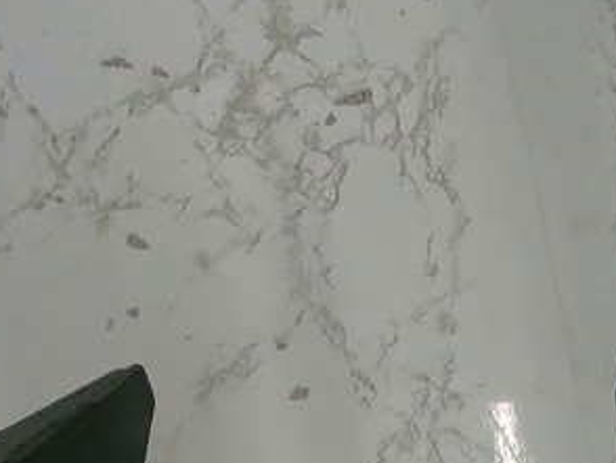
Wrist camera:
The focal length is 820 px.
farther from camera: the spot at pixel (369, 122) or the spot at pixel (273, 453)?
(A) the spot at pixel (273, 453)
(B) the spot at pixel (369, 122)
B
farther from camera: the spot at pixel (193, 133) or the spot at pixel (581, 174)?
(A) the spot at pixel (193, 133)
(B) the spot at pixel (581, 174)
B
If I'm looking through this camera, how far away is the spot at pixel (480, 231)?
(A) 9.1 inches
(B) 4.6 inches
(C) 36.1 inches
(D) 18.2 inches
D
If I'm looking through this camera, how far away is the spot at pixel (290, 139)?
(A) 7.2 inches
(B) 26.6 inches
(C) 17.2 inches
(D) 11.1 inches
C
